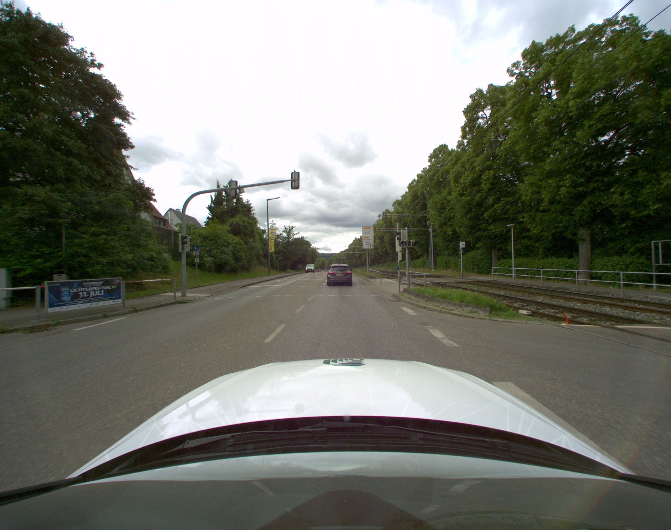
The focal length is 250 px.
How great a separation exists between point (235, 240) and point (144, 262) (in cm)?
1161

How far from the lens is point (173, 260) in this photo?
68.1 ft

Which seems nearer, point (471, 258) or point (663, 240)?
point (663, 240)

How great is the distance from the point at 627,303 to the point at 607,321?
4.23 meters

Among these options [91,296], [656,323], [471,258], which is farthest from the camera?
[471,258]

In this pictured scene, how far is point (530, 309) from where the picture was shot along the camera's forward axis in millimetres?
7779

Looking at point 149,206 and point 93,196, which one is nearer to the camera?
point 93,196

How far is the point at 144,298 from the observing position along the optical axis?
39.4 feet

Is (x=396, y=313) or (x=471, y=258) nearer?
(x=396, y=313)

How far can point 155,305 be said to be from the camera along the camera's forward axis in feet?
32.3

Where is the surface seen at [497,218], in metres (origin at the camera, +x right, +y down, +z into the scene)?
(12.94, -3.67, 20.70)

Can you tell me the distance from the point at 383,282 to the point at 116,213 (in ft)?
52.6

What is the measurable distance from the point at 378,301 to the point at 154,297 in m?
10.8

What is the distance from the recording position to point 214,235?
2375 cm

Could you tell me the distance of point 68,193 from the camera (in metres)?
10.3

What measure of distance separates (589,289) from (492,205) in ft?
36.4

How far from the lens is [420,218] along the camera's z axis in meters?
37.2

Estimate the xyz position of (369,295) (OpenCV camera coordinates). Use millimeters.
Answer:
(1409, 1553, 12232)

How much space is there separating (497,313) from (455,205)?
2324 cm

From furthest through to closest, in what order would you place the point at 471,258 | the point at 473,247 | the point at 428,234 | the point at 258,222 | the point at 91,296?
1. the point at 258,222
2. the point at 428,234
3. the point at 473,247
4. the point at 471,258
5. the point at 91,296

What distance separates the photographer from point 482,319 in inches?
271

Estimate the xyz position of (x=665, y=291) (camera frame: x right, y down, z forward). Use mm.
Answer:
(13600, 1165, 10507)

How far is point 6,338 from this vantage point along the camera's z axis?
5782 mm
